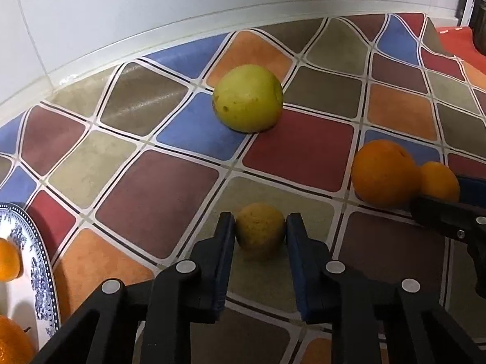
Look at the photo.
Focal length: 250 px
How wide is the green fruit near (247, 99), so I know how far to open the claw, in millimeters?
48

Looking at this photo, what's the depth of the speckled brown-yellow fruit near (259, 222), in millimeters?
115

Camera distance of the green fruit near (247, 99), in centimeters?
15.8

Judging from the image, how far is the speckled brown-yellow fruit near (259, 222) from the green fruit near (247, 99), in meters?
0.080

